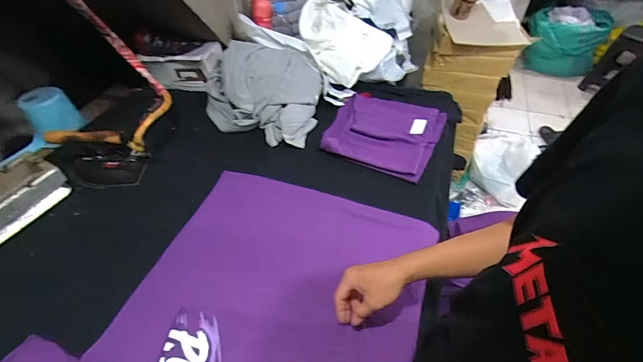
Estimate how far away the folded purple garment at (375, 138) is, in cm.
93.2
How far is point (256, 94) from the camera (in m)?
0.890
